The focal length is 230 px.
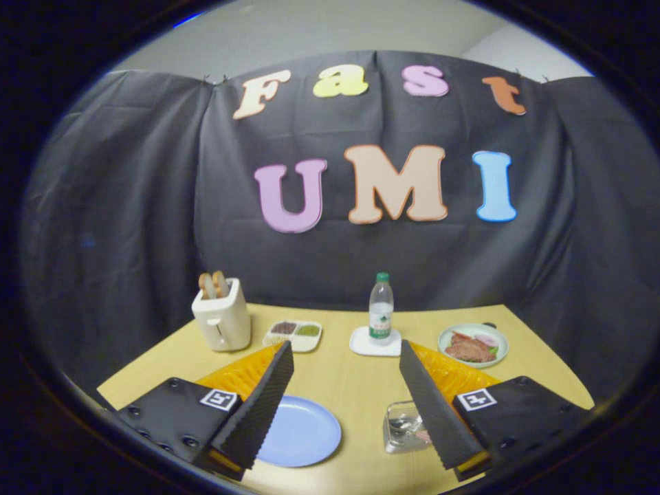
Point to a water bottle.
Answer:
[381, 309]

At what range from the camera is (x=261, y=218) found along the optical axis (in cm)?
84.8

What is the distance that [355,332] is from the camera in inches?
23.81

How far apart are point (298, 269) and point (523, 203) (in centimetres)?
91.0

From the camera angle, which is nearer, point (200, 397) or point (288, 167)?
point (200, 397)

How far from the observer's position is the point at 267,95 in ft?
2.495

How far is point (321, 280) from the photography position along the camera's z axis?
2.737ft

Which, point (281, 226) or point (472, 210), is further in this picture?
point (281, 226)

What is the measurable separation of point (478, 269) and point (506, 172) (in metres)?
0.433

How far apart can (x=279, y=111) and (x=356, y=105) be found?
32.0cm

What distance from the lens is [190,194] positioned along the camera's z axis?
2.927ft

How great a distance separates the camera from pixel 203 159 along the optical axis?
0.878 metres

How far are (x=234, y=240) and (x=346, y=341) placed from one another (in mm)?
646

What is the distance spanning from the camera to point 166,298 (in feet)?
2.673

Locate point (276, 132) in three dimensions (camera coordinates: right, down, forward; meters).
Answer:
(-0.229, -0.531, 0.777)

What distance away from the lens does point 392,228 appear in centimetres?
73.5

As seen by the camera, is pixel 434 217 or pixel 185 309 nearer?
pixel 434 217

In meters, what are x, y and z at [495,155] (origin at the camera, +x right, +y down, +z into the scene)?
(0.579, -0.397, 0.579)

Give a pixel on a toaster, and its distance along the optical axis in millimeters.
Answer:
(222,320), 497 millimeters
